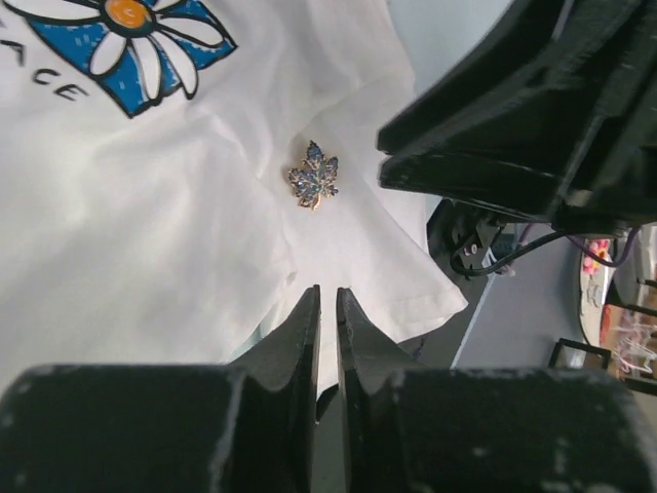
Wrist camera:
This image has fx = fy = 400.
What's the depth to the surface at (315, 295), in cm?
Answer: 13.8 cm
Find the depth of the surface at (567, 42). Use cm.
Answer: 14.9 cm
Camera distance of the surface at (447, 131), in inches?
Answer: 7.4 in
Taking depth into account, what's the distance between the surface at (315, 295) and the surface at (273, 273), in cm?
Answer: 7.0 cm
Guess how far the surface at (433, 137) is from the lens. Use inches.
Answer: 7.5 in
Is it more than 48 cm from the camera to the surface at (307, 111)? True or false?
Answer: False
